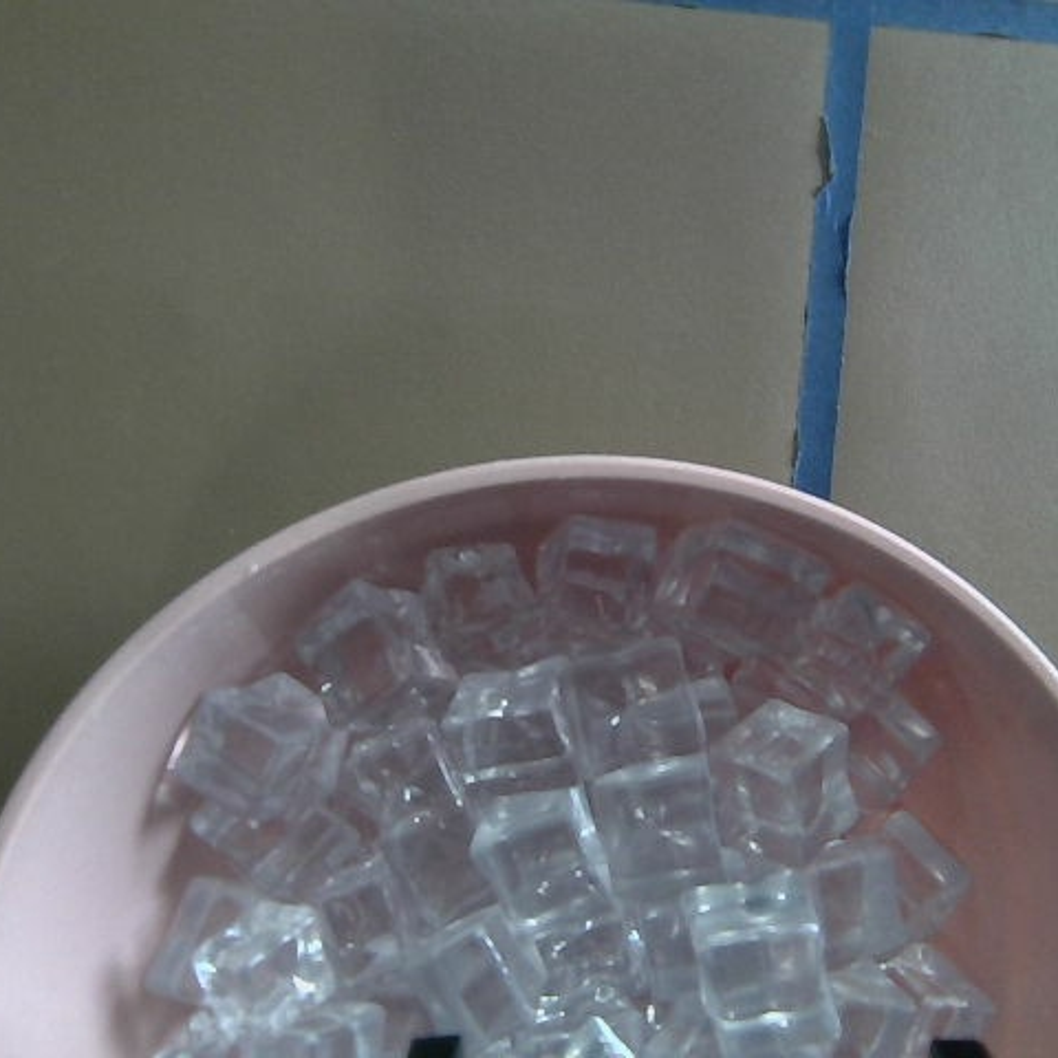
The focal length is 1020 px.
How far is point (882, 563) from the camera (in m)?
0.169
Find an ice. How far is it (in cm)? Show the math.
Pixel: (776, 765)
Edge pixels: (774, 701), (793, 865)
Size in the image = sqrt((793 - 774)^2 + (865 - 701)^2) = 165 px
Physical size ≈ 3.4 cm
Distance from the camera = focal length * physical size / size in the image = 1020 * 3.4 / 165 = 21.0 cm
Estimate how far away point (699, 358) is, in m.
0.257
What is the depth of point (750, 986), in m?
0.200
